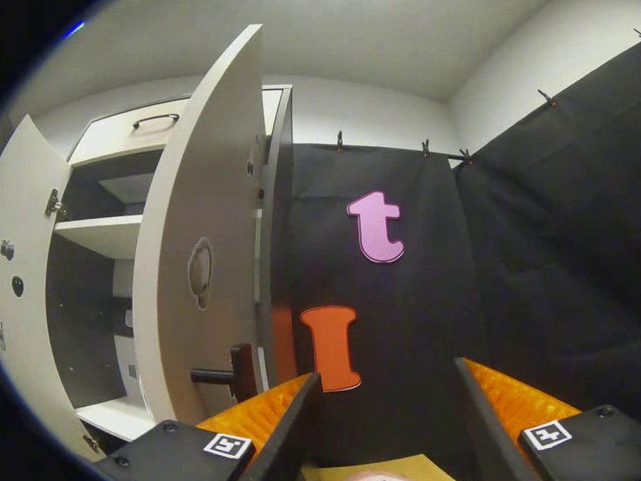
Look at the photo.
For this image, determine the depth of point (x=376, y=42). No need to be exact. I'd estimate 1603 mm.
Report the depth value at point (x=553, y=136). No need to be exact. 606 mm.
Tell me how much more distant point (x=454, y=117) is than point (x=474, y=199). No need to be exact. My estimate is 942 mm.
